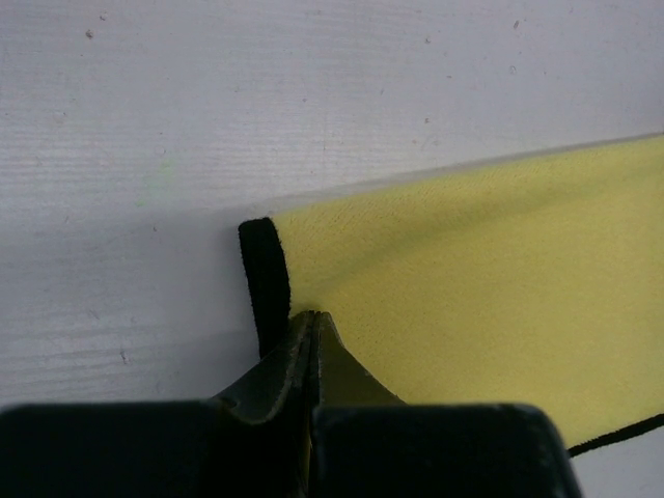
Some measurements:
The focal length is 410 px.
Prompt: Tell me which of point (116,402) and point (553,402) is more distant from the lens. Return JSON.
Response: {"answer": "point (553,402)"}

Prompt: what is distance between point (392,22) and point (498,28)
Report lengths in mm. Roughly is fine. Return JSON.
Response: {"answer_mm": 49}

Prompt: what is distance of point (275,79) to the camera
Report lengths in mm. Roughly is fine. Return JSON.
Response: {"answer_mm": 141}

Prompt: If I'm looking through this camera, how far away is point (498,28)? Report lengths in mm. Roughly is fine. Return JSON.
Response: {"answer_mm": 167}

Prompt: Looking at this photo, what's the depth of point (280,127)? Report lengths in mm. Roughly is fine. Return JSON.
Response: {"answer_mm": 143}

